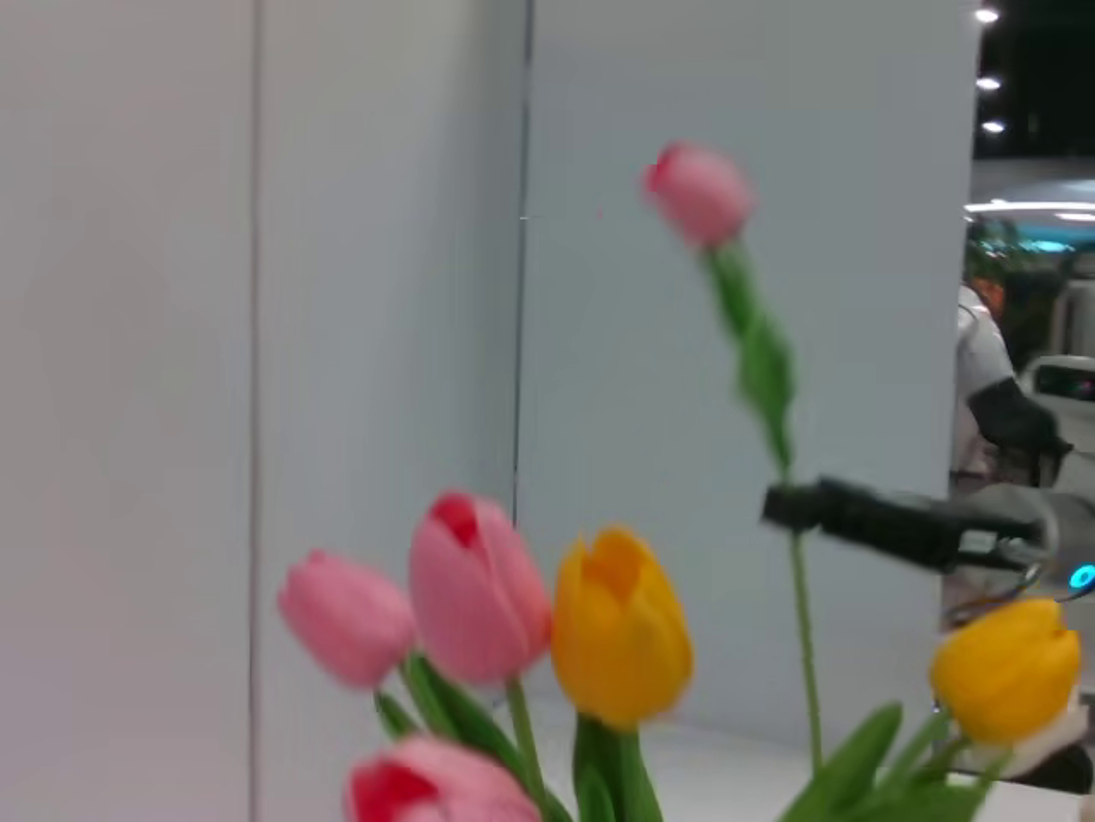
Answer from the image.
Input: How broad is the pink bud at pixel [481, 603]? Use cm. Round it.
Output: ~3 centimetres.
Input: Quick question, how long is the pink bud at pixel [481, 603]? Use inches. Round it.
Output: ~2 inches.
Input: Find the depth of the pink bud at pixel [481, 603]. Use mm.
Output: ~244 millimetres.
